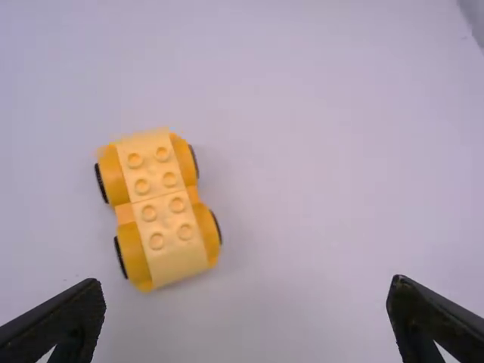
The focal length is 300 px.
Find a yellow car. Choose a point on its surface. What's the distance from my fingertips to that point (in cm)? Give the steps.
Where the fingertips would meet: pixel (245, 293), depth ≈ 9.5 cm
Yellow car: pixel (168, 212), depth ≈ 16.6 cm
Forward = object depth - fingertip depth = 16.6 - 9.5 = 7.1 cm
Right of the fingertips ≈ -4.2 cm
Down from the fingertips ≈ -1.9 cm
Distance = sqrt(forward^2 + right^2 + down^2) = sqrt(7.1^2 + (-4.2)^2 + (-1.9)^2) = 8.5 cm
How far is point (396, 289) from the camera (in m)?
0.090
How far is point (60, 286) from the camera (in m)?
0.175
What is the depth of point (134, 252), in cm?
16.2
